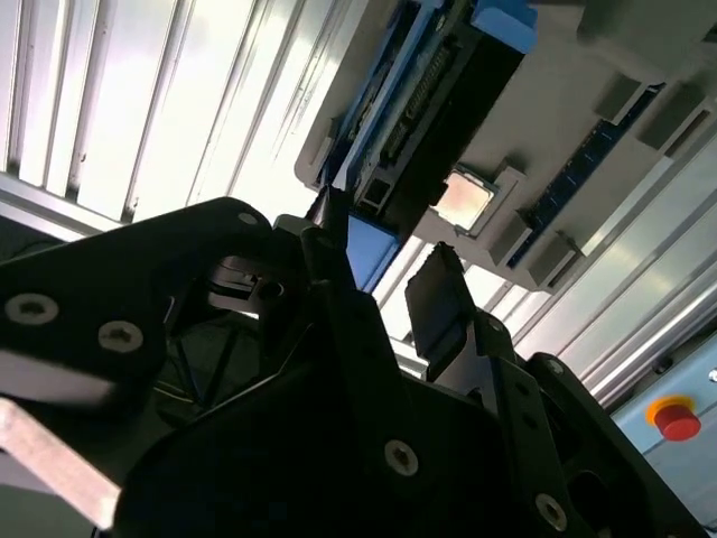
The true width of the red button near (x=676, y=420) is 3 centimeters.
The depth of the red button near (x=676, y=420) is 35 centimeters.
